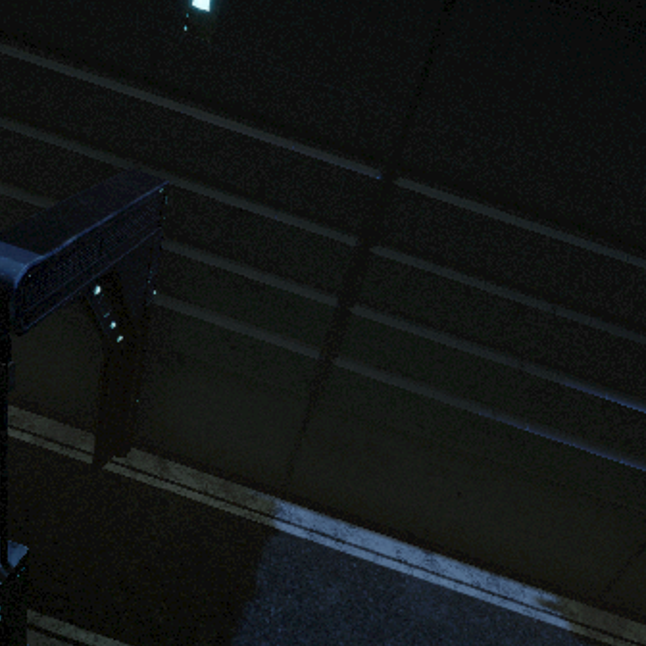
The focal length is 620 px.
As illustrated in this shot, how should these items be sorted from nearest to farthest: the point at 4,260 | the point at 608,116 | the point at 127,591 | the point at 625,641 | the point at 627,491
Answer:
the point at 4,260 < the point at 608,116 < the point at 127,591 < the point at 627,491 < the point at 625,641

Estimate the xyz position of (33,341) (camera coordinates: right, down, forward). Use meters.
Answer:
(-4.94, 0.35, 10.42)

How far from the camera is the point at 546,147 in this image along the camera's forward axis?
7.83 meters

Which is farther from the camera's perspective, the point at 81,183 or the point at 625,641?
the point at 625,641

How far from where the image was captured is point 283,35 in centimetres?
781

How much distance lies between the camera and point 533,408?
9.11 meters

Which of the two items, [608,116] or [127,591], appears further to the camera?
[127,591]

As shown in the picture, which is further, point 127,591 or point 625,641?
point 625,641

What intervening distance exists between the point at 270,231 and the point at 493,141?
3089 mm

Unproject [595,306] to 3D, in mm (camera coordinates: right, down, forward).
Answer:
(3616, -181, 8327)

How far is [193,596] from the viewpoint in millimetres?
8566

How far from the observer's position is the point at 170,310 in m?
9.46

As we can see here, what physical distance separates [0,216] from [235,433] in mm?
4965

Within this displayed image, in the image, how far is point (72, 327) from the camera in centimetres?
1017

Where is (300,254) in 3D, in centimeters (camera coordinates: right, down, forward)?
(-31, -92, 872)

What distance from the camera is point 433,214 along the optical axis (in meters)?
8.18

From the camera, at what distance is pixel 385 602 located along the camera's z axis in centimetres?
944

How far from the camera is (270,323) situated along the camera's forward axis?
9.26 meters

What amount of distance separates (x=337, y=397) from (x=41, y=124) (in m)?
5.72

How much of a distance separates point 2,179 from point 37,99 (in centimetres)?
151

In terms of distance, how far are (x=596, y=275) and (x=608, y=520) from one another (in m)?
4.41

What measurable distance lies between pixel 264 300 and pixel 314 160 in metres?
2.14

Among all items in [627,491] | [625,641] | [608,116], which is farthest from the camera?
[625,641]
